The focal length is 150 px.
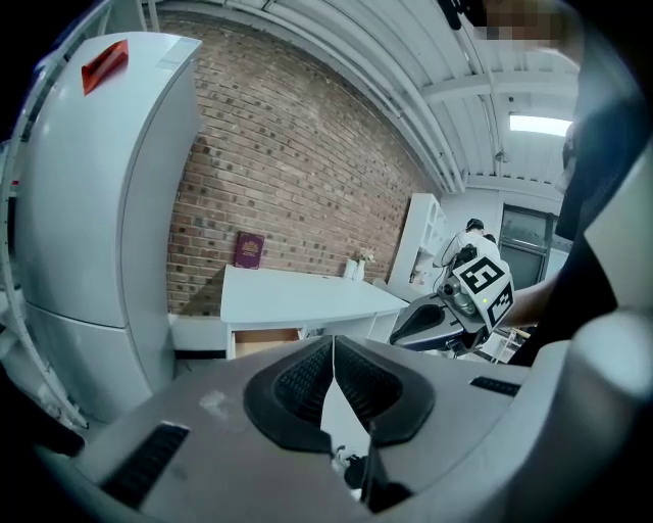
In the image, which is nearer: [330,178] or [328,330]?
[330,178]

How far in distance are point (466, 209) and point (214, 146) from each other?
339.8 cm

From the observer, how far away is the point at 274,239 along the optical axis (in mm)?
1014

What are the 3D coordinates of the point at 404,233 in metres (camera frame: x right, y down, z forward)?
(0.921, -0.360, 1.792)

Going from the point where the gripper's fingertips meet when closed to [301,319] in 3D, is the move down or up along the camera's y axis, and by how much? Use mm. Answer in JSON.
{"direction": "down", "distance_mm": 165}

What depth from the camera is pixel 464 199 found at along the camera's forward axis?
2141mm

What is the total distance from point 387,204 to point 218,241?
1.600 meters

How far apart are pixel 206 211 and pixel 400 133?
2.152 metres

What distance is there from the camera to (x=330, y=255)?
52.12 inches

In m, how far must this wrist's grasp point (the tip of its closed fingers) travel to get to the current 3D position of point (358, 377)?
0.038

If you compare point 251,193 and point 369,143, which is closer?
point 251,193

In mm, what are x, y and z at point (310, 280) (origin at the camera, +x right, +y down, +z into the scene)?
(-138, 128, 1090)

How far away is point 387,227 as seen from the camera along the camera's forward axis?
1684 millimetres

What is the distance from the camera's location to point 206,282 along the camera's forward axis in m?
0.816

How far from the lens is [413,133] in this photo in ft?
4.508

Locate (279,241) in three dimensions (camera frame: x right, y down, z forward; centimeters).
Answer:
(-35.3, -14.5, 103.6)

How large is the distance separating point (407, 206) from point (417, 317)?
2012mm

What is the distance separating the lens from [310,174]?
102.4 centimetres

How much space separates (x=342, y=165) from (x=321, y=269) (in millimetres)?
884

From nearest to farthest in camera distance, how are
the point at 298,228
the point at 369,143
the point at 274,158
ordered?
the point at 274,158, the point at 298,228, the point at 369,143

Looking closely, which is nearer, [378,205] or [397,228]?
[378,205]

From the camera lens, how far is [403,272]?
1.756 m

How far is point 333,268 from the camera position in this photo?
138.2 centimetres

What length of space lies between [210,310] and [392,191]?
201.1 centimetres

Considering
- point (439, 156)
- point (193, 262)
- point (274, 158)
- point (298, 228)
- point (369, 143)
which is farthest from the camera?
point (439, 156)

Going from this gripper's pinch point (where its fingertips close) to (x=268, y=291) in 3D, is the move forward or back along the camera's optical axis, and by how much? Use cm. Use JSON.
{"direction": "forward", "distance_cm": 60.0}

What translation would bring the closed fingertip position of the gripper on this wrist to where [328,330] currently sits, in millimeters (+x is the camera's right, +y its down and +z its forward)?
(-27, 561, 1220)
